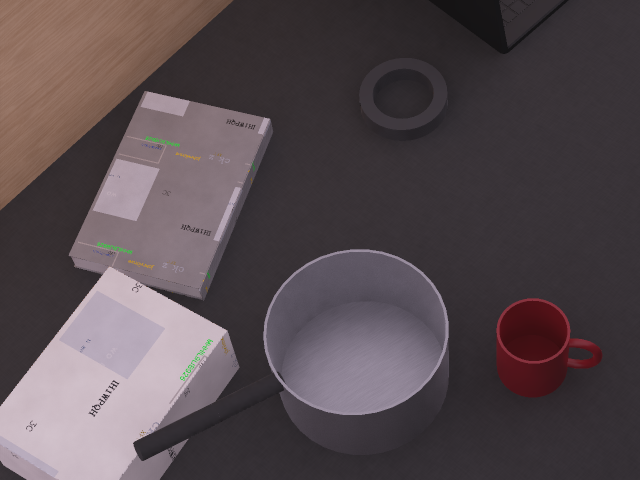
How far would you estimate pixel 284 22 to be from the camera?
2.07 metres

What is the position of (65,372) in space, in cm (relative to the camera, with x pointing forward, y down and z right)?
(173.7, 14.5, -27.9)

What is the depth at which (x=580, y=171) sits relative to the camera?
191.3cm

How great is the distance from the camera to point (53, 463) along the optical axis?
168.3cm

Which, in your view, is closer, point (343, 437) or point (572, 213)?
point (343, 437)

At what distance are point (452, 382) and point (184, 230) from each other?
370mm

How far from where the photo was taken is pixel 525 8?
2029 mm

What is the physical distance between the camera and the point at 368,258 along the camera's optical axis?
1.76m

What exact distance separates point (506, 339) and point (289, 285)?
25.4 centimetres

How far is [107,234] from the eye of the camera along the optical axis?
6.234ft

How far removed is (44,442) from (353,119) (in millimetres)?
575

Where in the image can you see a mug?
[537,341]

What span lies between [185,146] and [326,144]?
6.87 inches

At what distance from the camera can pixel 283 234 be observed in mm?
1909

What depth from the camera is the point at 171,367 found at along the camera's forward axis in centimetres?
172.7

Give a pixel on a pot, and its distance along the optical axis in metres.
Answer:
(344, 357), 1.814 metres

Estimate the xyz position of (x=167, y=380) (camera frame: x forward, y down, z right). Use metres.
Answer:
(1.719, 0.152, -0.165)

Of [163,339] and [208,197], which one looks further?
[208,197]
